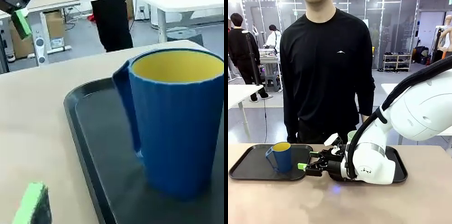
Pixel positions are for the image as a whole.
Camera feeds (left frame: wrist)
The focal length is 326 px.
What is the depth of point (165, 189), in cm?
29.0
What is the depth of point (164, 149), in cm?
26.7
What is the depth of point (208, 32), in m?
3.669
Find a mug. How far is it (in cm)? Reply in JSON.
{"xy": [175, 120], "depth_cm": 25.0}
